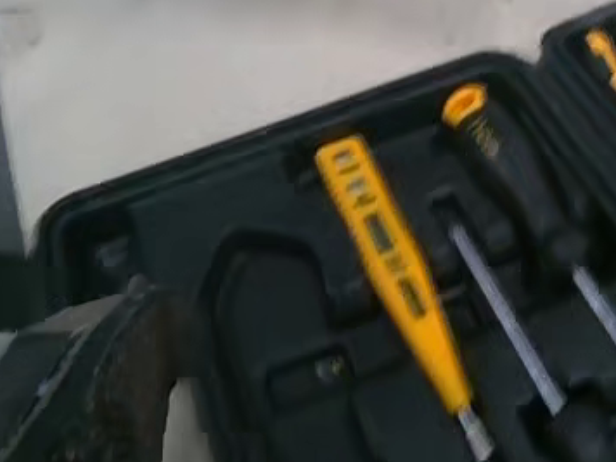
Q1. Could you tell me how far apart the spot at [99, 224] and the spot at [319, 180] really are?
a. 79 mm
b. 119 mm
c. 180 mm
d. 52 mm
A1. a

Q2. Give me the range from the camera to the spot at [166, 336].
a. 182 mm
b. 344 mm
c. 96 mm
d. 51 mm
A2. c

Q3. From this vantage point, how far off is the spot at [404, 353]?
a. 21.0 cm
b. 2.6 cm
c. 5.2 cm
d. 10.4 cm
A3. a

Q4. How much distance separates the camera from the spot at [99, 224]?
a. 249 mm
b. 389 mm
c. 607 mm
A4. a

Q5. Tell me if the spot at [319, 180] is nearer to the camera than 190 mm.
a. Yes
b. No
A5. b

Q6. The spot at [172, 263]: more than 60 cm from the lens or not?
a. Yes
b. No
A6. b

